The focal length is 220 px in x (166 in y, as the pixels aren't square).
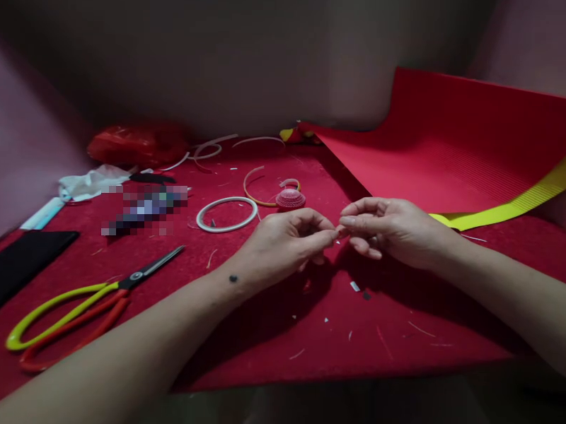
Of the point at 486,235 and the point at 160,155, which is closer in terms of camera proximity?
the point at 486,235

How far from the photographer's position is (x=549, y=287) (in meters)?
0.14

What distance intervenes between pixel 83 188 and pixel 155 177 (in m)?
0.11

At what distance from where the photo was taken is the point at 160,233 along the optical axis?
0.35 metres

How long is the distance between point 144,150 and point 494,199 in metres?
0.61

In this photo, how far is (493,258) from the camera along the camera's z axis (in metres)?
0.16

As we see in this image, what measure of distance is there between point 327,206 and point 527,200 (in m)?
0.28

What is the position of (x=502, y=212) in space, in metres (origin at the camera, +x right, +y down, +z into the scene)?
(0.305, 0.003, 0.267)

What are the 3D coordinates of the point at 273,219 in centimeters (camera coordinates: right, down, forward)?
(-0.6, 0.8, 20.3)

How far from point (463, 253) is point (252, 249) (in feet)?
0.56

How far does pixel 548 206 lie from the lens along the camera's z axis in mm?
246

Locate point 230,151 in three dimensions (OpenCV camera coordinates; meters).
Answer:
(-0.115, -0.182, 0.517)

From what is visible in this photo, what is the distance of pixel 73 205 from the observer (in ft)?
1.47

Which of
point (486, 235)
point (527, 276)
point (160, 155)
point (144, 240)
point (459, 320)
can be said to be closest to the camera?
point (527, 276)

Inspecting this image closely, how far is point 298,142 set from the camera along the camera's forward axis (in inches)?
19.80

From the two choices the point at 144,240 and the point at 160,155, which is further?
the point at 160,155

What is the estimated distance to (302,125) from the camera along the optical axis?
0.51 m

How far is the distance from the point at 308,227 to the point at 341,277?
85 millimetres

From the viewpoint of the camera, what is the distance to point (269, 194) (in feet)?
1.26

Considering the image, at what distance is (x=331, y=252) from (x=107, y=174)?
46.3cm

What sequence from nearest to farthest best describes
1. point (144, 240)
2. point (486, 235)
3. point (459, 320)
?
point (459, 320) → point (486, 235) → point (144, 240)

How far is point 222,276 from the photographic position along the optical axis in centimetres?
19.0
